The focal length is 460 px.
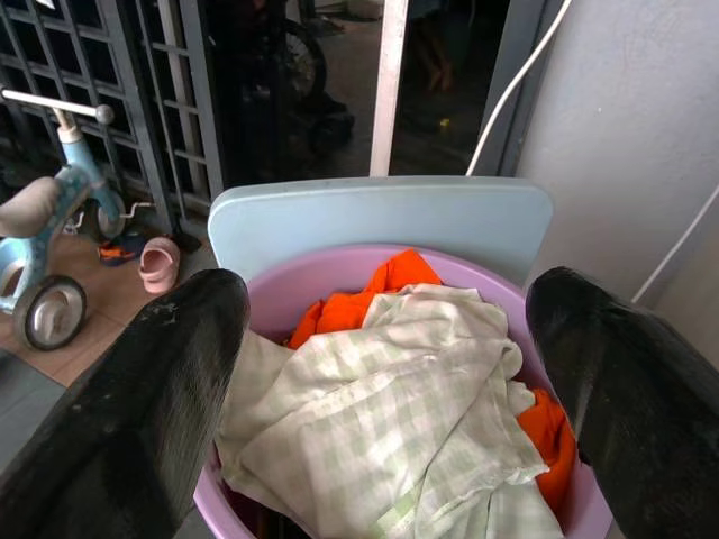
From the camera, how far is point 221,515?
10.27 inches

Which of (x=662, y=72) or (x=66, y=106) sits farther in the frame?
(x=66, y=106)

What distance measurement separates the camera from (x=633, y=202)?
82.5 centimetres

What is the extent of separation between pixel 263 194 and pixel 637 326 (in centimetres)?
40.8

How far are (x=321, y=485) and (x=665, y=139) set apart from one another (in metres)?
0.774

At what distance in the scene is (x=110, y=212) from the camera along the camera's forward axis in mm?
1241

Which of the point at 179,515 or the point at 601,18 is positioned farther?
the point at 601,18

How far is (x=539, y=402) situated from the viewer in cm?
37.5

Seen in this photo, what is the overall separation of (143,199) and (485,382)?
1247mm

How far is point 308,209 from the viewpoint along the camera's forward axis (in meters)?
0.459

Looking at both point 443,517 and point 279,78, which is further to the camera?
point 279,78

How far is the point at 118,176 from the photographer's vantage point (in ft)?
4.219

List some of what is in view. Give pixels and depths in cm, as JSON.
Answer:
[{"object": "cream checked garment", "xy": [393, 416], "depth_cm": 33.3}, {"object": "orange garment", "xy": [387, 281], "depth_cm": 47.0}]

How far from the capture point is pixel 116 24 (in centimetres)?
100.4

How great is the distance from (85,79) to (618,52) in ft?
3.899

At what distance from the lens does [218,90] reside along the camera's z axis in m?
1.140

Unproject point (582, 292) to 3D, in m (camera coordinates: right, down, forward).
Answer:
(0.041, 0.005, 0.086)

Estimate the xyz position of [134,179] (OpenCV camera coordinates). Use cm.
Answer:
(-65.8, -25.2, 129.7)
